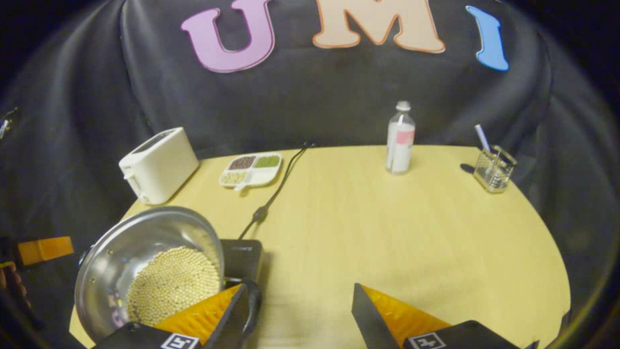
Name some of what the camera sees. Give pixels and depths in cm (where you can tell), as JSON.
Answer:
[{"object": "black power cord", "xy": [260, 214]}, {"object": "worktop", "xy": [408, 237], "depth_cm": 34.9}, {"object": "small clear bottle", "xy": [399, 137]}, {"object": "pot", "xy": [154, 270], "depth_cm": 24.3}, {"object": "clear holder", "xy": [493, 167]}]

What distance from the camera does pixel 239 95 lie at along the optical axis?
1.947 feet

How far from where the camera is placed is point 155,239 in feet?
0.904

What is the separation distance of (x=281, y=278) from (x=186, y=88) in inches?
26.29

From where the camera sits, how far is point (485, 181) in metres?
0.431

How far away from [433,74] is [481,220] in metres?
0.465

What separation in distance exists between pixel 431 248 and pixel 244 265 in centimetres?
31.4

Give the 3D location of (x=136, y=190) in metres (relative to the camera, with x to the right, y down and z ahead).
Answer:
(-0.444, 0.028, 0.424)

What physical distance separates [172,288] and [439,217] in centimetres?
50.0

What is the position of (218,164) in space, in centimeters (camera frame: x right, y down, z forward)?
(-30.2, -4.5, 67.1)

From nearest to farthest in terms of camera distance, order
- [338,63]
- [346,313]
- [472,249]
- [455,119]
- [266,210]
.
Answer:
[346,313] < [472,249] < [266,210] < [338,63] < [455,119]

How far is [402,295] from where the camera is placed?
250mm

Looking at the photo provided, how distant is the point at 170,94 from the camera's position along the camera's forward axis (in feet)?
1.867

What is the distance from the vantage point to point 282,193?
19.86 inches

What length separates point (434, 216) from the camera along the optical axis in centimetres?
38.3

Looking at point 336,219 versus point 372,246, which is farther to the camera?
point 336,219

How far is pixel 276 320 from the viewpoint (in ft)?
0.777

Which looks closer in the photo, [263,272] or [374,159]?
[263,272]
